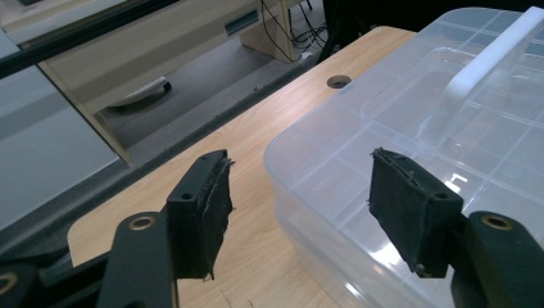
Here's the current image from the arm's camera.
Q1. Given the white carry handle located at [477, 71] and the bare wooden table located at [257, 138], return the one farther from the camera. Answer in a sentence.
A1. Comparing how far the white carry handle located at [477, 71] and the bare wooden table located at [257, 138] are from the camera, the farther is the bare wooden table.

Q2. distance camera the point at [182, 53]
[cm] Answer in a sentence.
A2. The distance between the lens and the point at [182, 53] is 140 centimeters.

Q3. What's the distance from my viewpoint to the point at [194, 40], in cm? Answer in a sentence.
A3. The point at [194, 40] lies at roughly 141 centimeters from the camera.

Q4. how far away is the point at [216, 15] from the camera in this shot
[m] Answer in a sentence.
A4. Relative to the camera, the point at [216, 15] sits at a depth of 1.42 meters.

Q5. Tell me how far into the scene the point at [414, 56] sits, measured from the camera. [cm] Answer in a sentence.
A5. Looking through the camera, the point at [414, 56] is about 30 centimeters away.

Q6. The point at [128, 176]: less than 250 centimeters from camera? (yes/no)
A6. Yes.

